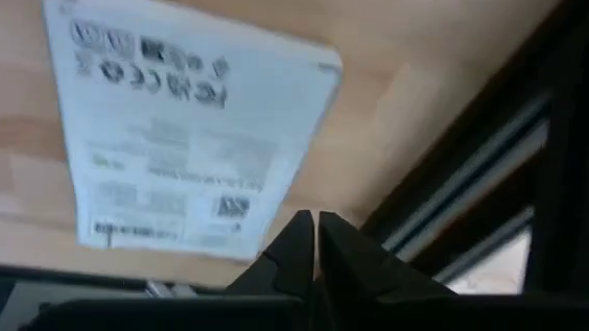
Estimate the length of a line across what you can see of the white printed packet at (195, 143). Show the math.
True span ≈ 9.3 cm
Edges: (59, 104), (295, 172)
Span in pixels = √((295 − 59)² + (172 − 104)²) = 246 px
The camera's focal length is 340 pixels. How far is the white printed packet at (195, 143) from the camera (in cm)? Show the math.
Distance = focal length × true span / span in pixels = 340 × 9.3 / 246 = 12.9 cm
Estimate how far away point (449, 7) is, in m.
0.11
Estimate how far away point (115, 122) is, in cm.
12.4
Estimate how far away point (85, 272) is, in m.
0.21
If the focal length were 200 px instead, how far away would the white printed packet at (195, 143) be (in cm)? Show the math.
Distance = focal length × true span / span in pixels = 200 × 9.3 / 246 = 7.6 cm
